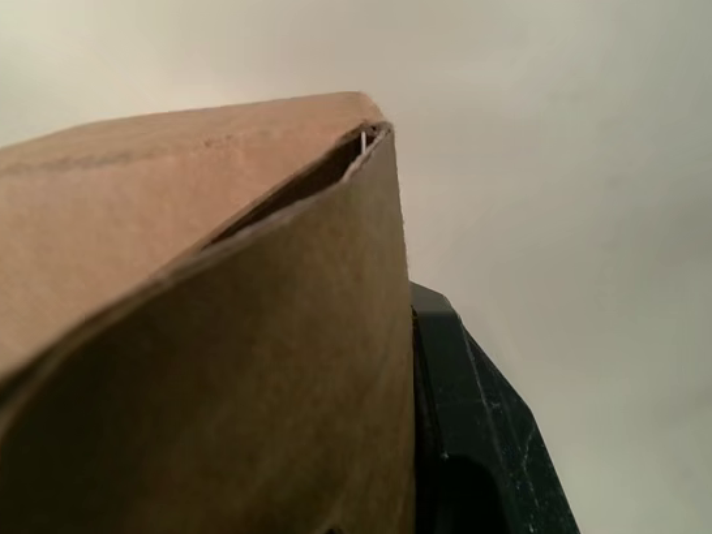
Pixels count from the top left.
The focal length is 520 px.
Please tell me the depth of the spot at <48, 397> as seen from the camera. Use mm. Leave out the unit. 51
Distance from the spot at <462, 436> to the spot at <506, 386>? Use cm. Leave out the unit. 1
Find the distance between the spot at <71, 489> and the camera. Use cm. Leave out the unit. 5
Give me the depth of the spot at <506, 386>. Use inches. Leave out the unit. 3
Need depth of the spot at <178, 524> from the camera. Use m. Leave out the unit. 0.05
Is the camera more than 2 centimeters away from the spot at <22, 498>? Yes
